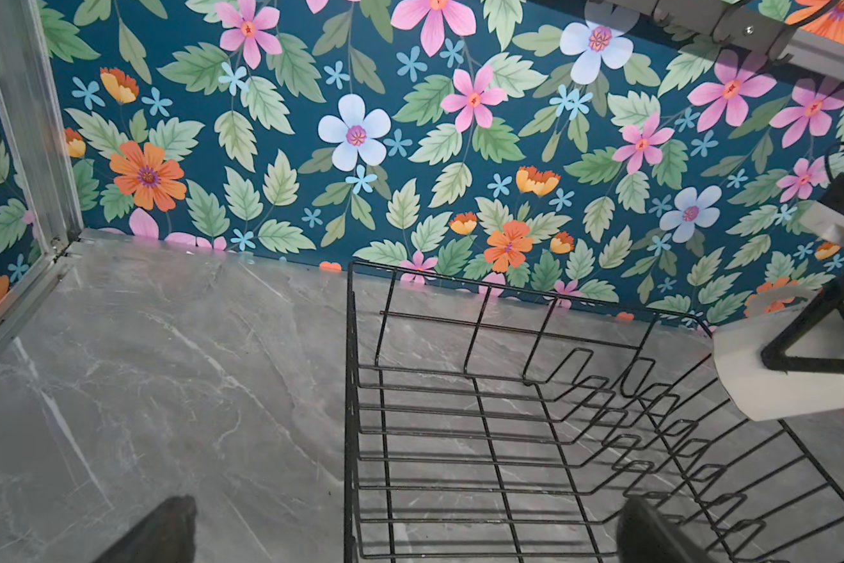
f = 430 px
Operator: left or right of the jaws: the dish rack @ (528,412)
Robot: Should be right.
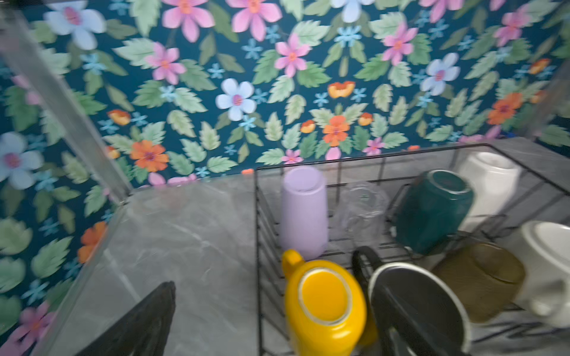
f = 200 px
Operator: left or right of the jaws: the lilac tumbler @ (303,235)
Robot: Should be right.
